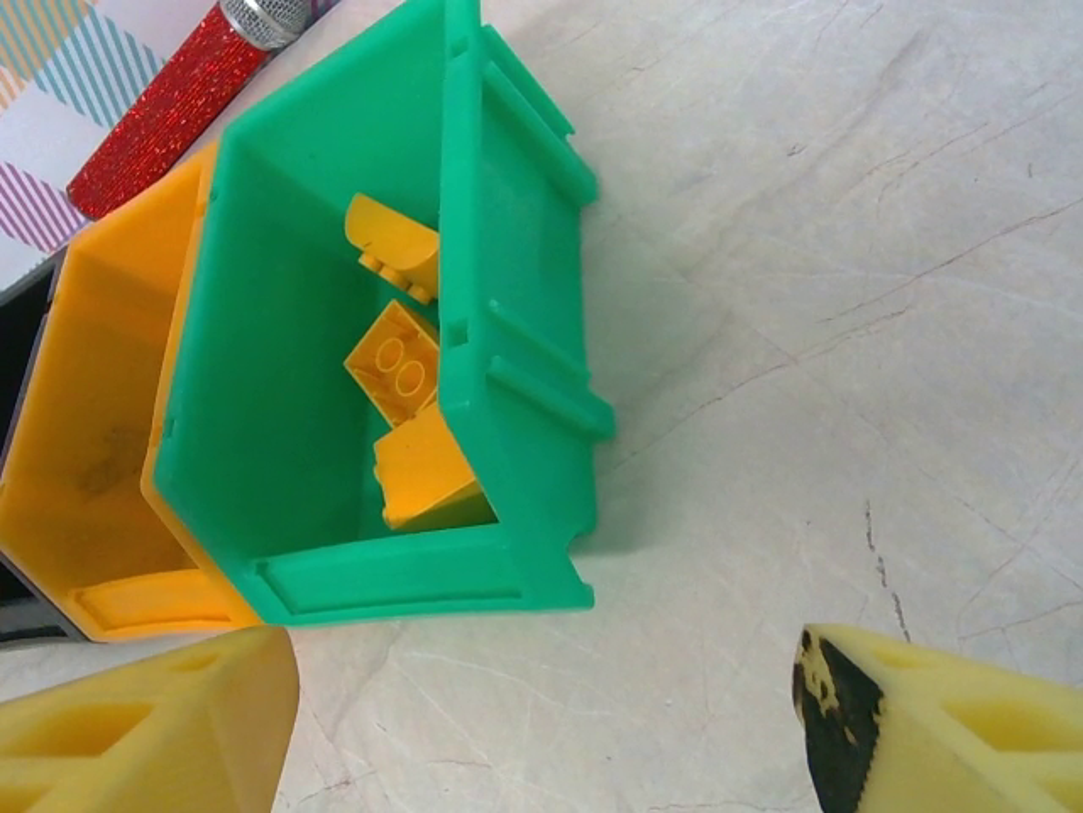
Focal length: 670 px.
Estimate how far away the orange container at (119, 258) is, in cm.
29.0
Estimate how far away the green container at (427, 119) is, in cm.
20.5
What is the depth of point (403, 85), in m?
0.213
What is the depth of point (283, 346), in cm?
23.7
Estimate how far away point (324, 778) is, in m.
0.234
